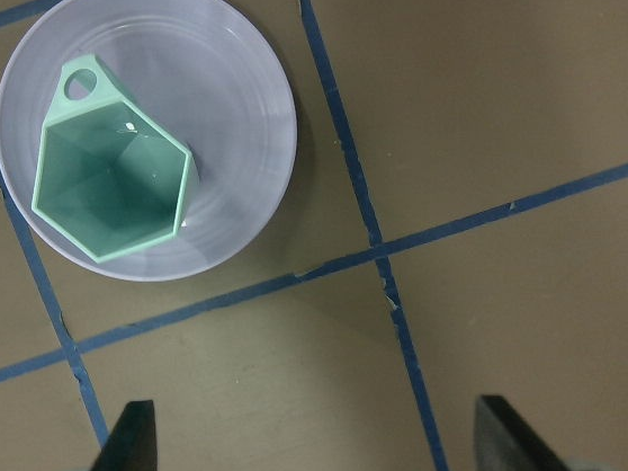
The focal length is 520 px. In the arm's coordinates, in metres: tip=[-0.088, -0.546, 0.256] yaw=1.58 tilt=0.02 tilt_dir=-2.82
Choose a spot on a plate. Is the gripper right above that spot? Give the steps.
Plate: pixel (202, 71)
Where the gripper would land: (288, 263)
Offset right in the image ≈ -0.067 m
Offset up in the image ≈ 0.156 m
Image right, in the arm's axes = (cos(yaw), sin(yaw)) = (cos(1.58), sin(1.58)) = (-0.009, 1.000)
Image up, in the arm's axes = (-sin(yaw), cos(yaw)) = (-1.000, -0.009)
Move = offset right · image right + offset up · image up = -0.067 · (-0.009, 1.000) + 0.156 · (-1.000, -0.009) = (-0.155, -0.068) m
New position = tip + move = (-0.088, -0.546) + (-0.155, -0.068) = (-0.243, -0.614) m
Distance to move = √((-0.155)² + (-0.068)²) = 0.169 m
Lined up (within 0.02 m)? 0.169 ≥ 0.02, so no
